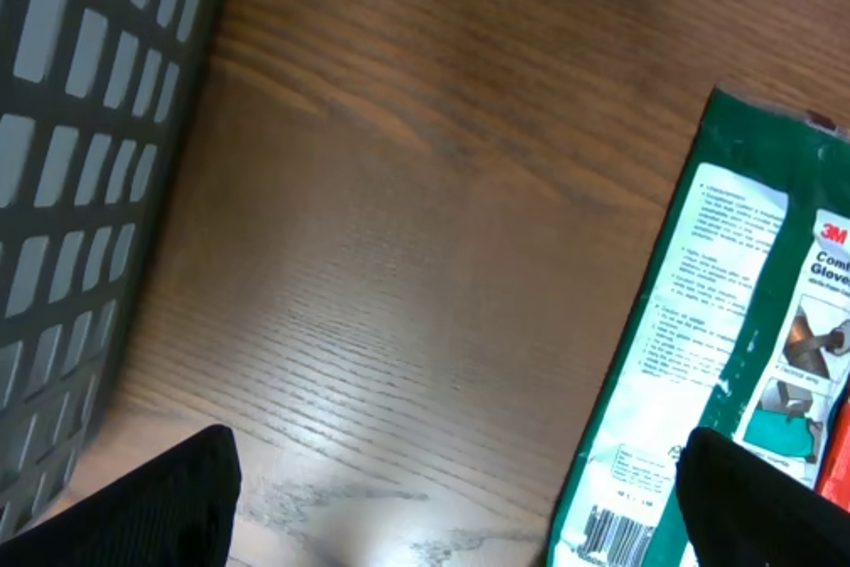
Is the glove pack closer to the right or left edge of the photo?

right

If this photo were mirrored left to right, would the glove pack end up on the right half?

no

